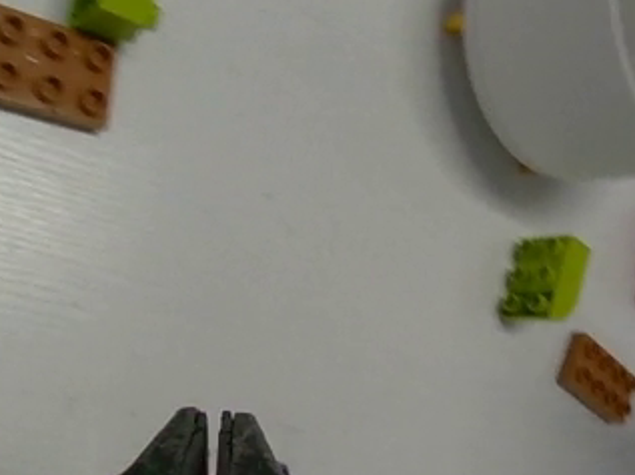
The vertical direction in the picture that takes the yellow-green lego at 549,263 to the orange lego at 3,57 is up.
the yellow-green lego at 549,263 is the destination; in depth from the camera, the orange lego at 3,57 goes farther
compared to the yellow-green lego at 549,263, the orange lego at 3,57 is more to the left in this shot.
